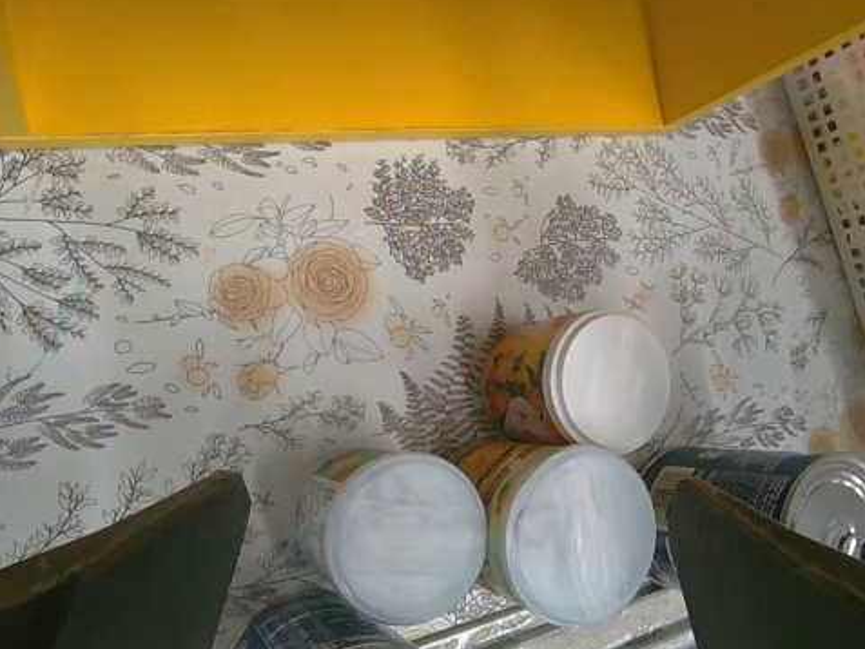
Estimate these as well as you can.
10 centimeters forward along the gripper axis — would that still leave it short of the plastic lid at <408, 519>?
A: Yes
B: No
B
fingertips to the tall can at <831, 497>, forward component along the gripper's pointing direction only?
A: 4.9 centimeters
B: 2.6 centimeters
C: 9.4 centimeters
C
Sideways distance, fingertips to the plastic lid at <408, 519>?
Left 1.9 centimeters
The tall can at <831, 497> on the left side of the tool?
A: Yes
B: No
B
